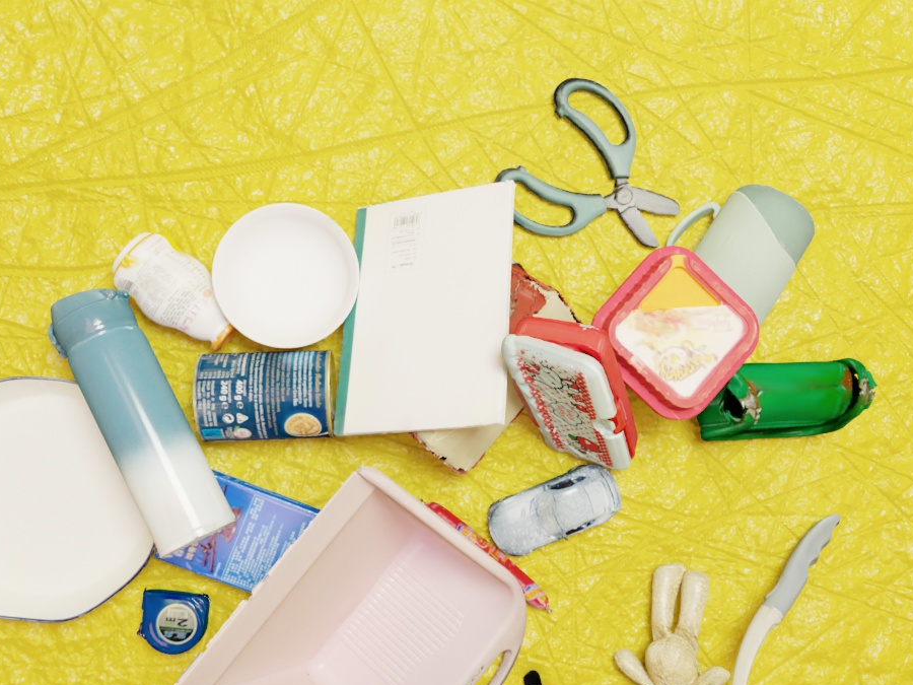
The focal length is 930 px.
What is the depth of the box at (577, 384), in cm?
74.7
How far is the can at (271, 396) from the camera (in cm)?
78.0
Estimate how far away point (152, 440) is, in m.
0.70
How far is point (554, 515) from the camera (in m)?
0.81
